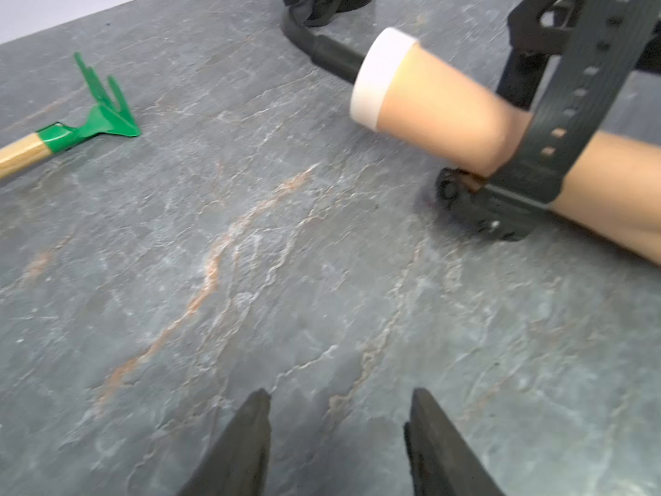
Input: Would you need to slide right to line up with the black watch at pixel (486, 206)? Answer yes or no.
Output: Yes.
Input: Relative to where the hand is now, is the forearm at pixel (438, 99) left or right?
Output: Right, I think.
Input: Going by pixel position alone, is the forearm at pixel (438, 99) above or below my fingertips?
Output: The forearm at pixel (438, 99) appears above the fingertips in the photo.
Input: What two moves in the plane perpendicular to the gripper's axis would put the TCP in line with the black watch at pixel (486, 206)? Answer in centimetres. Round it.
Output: It's 7 centimetres right and 3 centimetres up.
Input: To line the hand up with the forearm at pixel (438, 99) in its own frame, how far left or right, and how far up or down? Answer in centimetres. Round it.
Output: Go 5 centimetres right and 7 centimetres up.
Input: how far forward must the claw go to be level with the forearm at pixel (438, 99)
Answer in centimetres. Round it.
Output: Something like 10 centimetres.
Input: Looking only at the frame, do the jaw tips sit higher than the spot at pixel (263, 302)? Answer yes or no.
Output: No.
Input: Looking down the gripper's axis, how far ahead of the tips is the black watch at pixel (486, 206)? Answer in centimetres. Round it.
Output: 8 centimetres.
